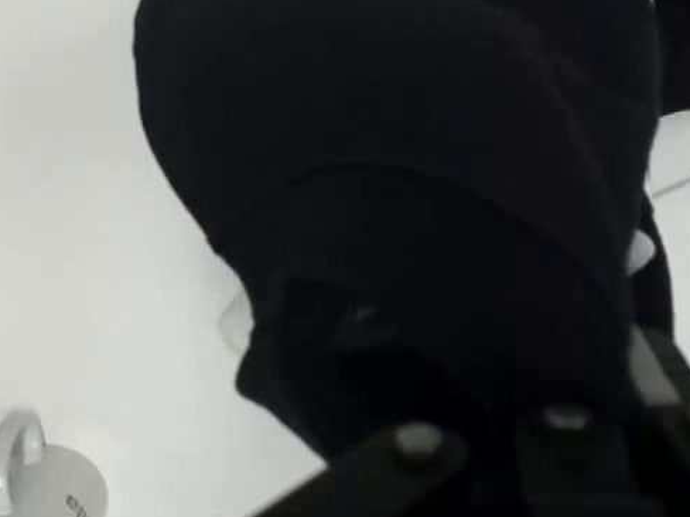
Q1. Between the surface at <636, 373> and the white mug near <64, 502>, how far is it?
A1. About 593 mm.

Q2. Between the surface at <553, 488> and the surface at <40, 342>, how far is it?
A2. About 626 mm.

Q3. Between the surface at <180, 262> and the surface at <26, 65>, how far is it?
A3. About 152 mm.

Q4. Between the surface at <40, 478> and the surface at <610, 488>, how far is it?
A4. About 629 mm.

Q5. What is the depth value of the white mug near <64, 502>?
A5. About 675 mm.

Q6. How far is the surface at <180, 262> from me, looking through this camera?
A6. About 670 mm.

